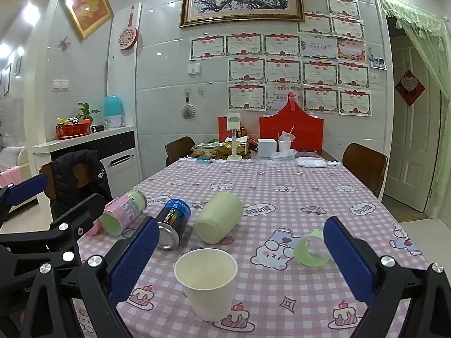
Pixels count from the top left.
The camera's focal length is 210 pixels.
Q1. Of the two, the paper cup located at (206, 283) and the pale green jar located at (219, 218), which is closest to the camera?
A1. paper cup

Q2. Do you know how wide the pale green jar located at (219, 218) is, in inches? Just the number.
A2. 2.9

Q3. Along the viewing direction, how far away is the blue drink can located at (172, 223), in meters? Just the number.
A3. 0.354

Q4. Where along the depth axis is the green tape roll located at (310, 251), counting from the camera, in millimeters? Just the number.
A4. 334

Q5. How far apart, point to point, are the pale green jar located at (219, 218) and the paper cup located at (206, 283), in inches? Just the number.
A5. 5.6

